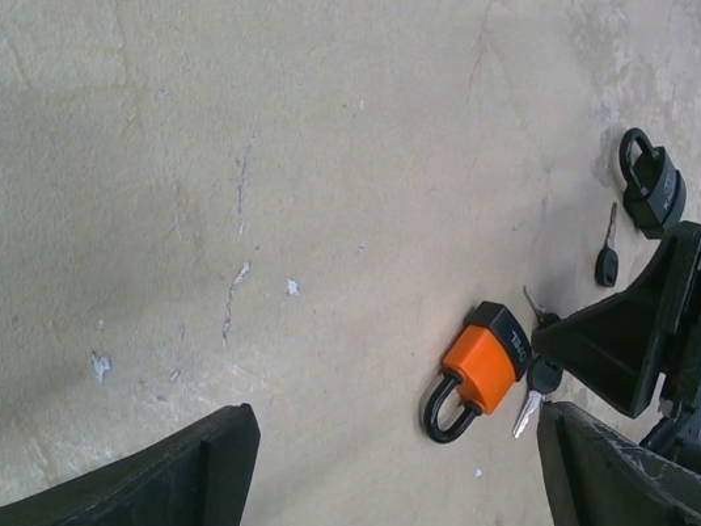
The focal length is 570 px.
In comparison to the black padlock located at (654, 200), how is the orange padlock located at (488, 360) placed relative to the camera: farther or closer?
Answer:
Closer.
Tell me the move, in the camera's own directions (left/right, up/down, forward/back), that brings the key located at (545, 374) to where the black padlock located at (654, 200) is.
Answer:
Right 9.5 centimetres, up 12.3 centimetres and forward 6.5 centimetres.
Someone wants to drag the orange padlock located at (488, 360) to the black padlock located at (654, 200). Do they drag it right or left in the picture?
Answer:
Right.
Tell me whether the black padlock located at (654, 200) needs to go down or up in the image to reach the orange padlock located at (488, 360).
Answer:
Down.
